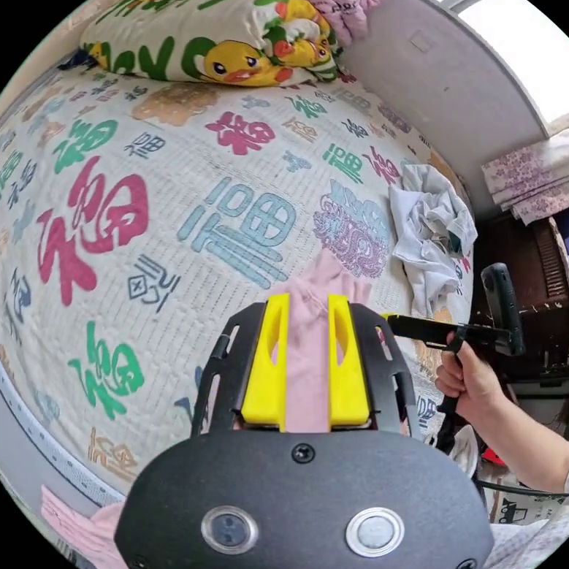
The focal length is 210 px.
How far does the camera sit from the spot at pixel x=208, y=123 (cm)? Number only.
34.9
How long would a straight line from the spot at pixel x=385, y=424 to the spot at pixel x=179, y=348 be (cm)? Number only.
26.9
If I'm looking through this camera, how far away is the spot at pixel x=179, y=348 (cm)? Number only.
25.2
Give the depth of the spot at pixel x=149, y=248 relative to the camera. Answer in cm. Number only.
26.7
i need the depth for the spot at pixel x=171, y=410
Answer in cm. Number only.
22.6
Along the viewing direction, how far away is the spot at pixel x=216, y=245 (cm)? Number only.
30.0
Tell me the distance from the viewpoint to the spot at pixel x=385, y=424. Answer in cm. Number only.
5.1
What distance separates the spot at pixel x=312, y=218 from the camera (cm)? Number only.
36.5
